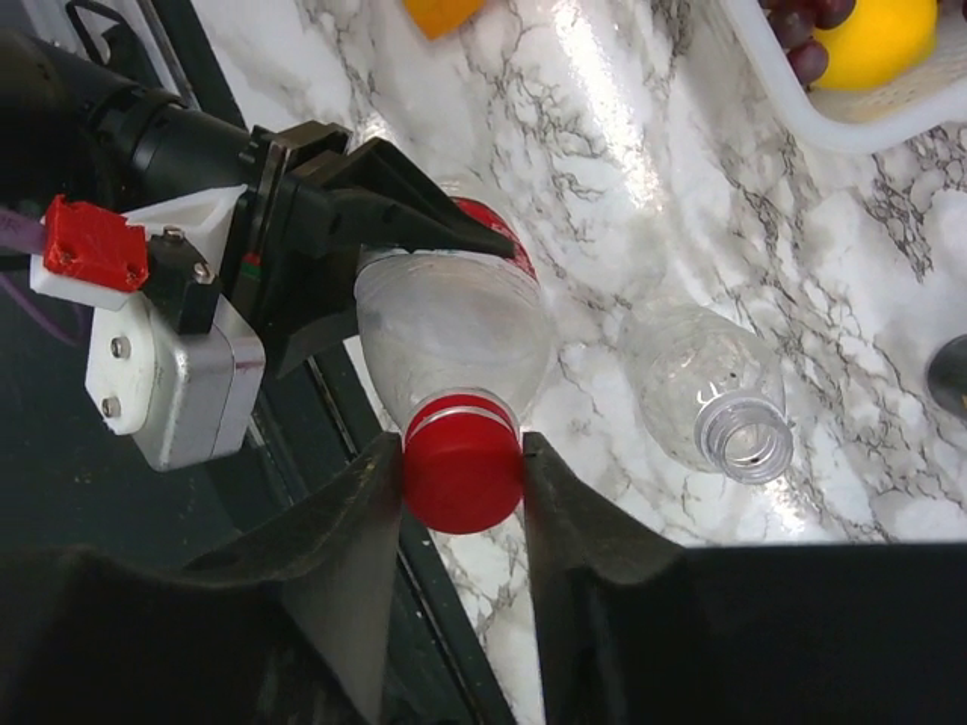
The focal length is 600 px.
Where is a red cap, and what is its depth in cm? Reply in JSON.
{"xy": [461, 453], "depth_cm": 14.1}
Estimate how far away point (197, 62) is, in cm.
43.9
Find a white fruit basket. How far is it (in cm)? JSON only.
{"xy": [878, 120], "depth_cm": 27.0}
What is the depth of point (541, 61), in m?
0.39
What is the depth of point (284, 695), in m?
0.07
